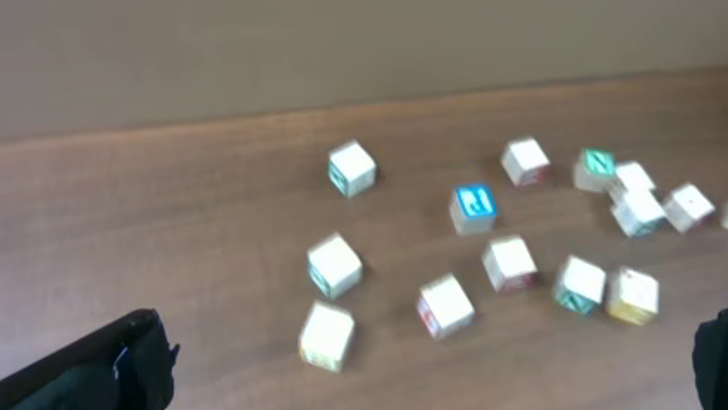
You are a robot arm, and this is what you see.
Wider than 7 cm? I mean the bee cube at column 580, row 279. no
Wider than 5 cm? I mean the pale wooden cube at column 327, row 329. no
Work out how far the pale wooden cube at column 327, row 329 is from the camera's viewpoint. approximately 0.394 m
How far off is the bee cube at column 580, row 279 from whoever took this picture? approximately 0.454 m
